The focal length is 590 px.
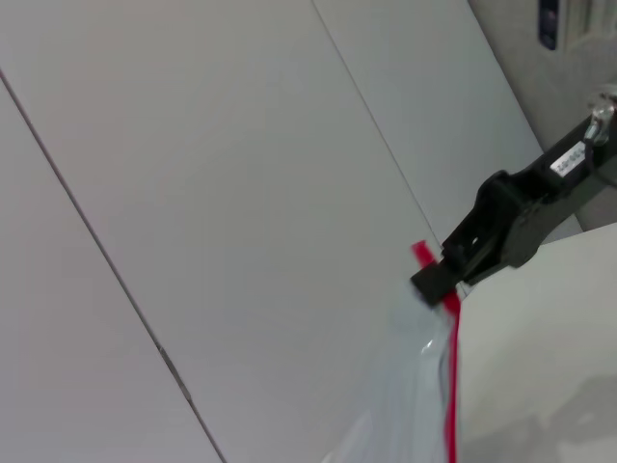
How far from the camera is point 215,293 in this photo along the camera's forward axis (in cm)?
49.1

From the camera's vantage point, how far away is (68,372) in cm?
39.8

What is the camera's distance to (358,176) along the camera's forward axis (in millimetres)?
658

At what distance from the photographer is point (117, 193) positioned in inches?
17.52

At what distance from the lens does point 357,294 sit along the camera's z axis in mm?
615

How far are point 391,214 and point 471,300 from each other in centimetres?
18.6

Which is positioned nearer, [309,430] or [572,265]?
[309,430]

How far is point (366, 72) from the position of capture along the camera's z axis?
714 millimetres

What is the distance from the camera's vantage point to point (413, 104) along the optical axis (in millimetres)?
768

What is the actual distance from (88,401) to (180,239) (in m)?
0.14

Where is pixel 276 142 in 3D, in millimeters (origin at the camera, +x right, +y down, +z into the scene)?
(-26, -91, 580)

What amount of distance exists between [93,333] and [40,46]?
0.21 metres

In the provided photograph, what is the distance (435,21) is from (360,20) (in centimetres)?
18.4

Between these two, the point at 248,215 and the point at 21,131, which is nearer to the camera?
the point at 21,131

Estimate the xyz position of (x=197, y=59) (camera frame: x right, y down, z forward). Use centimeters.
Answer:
(-9.5, -15.8, 53.4)

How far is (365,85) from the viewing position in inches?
27.84
